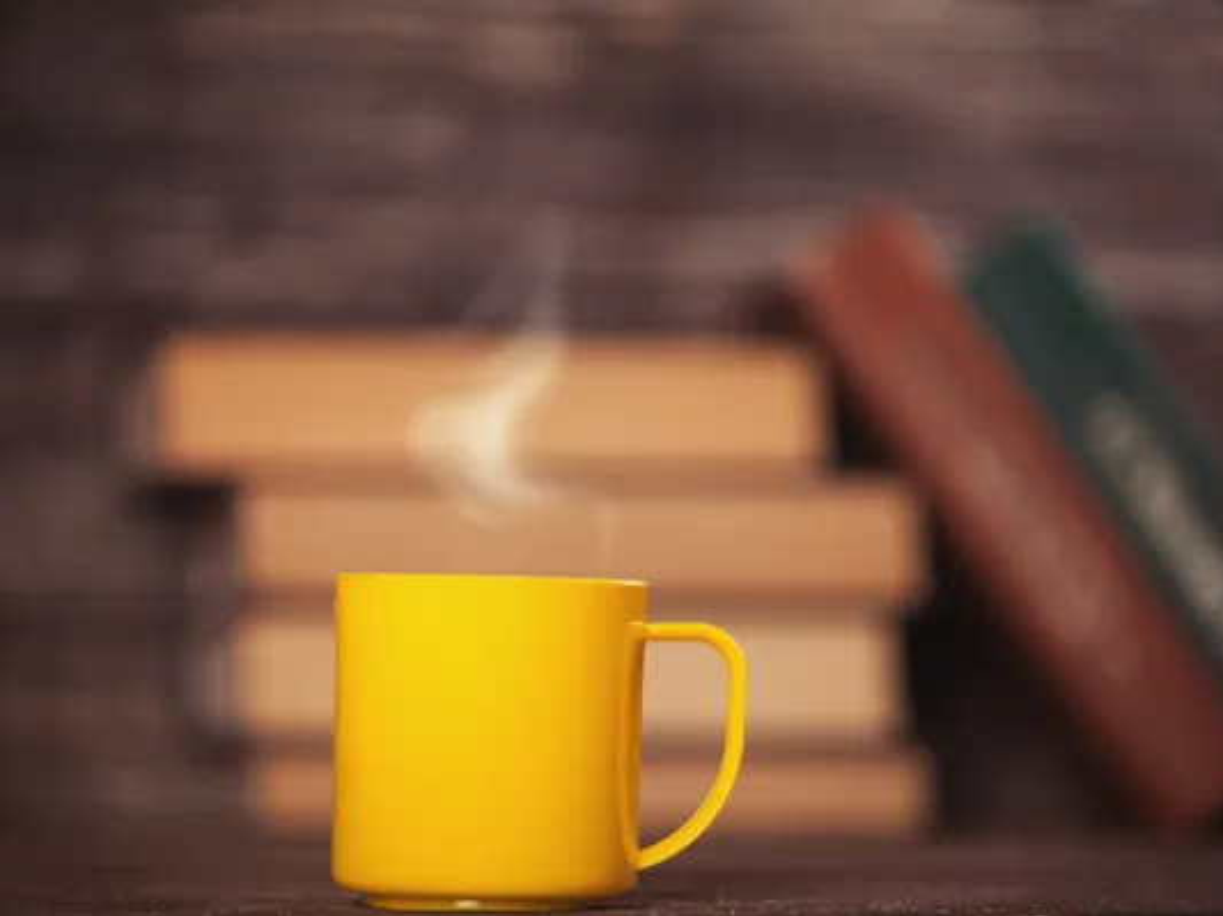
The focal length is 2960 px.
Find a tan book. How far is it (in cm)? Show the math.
Location: (469, 400)
Endpoints: (138, 400), (820, 400)
Size in the image = 820 - 138 = 682 px
Physical size: about 23.0 cm
Depth = focal length * physical size / size in the image = 2960 * 23.0 / 682 = 99.8 cm
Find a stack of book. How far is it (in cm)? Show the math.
Location: (567, 510)
Endpoints: (141, 421), (891, 634)
Size in the image = sqrt((891 - 141)^2 + (634 - 421)^2) = 780 px
Physical size: about 26.0 cm
Depth = focal length * physical size / size in the image = 2960 * 26.0 / 780 = 98.7 cm
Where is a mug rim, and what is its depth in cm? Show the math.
Location: (494, 577)
Endpoints: (338, 575), (648, 581)
Size in the image = sqrt((648 - 338)^2 + (581 - 575)^2) = 310 px
Physical size: about 6.9 cm
Depth = focal length * physical size / size in the image = 2960 * 6.9 / 310 = 65.9 cm
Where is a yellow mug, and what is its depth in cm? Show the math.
Location: (501, 740)
Endpoints: (336, 763), (744, 708)
Size in the image = sqrt((744 - 336)^2 + (763 - 708)^2) = 412 px
Physical size: about 9.2 cm
Depth = focal length * physical size / size in the image = 2960 * 9.2 / 412 = 66.1 cm
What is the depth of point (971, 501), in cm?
98.6
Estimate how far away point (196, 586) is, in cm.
107.4
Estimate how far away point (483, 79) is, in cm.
109.9
